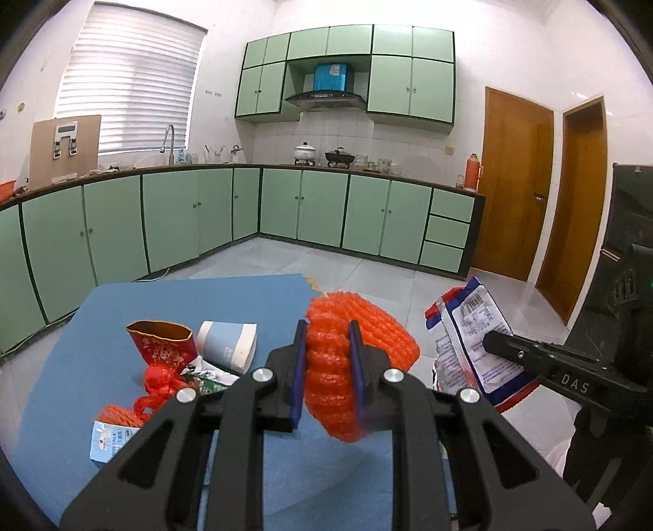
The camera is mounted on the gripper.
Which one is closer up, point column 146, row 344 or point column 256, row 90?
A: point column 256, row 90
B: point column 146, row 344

B

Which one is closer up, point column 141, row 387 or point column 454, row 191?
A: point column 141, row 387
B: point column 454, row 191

A

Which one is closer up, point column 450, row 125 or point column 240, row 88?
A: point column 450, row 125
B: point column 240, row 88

A

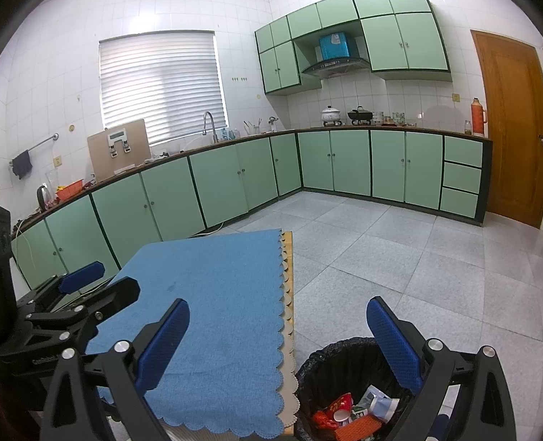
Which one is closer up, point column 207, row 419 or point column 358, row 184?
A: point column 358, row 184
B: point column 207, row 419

B

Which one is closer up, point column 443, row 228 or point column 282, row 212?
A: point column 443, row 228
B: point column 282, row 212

A

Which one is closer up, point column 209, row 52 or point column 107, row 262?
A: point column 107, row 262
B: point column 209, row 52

A

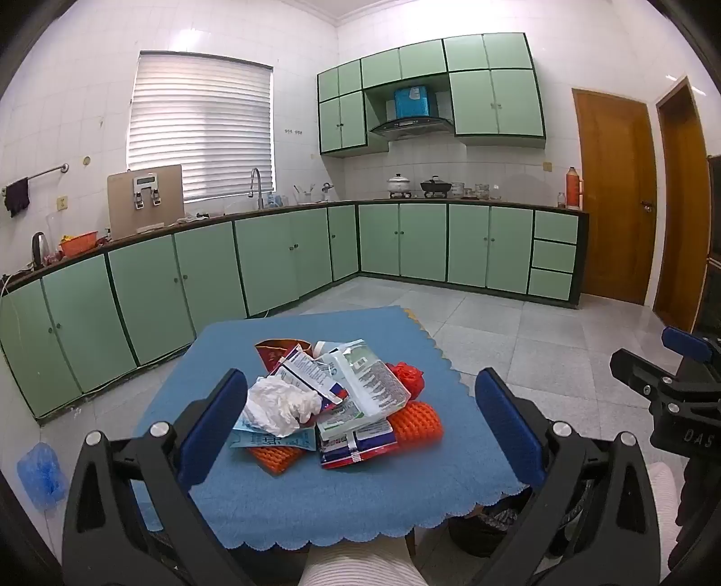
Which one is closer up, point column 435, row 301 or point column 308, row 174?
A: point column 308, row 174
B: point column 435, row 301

B

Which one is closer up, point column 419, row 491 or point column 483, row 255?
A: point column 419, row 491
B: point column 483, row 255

A

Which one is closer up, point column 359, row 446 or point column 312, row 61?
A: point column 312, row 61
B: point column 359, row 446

B

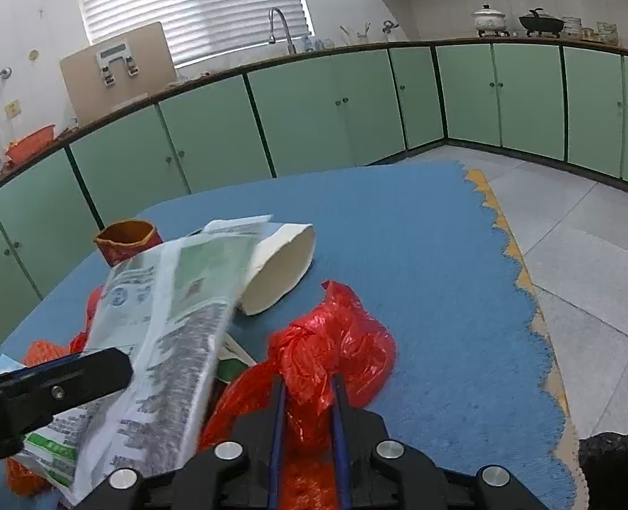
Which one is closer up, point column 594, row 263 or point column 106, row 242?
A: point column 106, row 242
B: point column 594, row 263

A

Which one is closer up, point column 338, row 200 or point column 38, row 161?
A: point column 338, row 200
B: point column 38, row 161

A

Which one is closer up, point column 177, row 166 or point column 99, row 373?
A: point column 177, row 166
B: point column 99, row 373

B

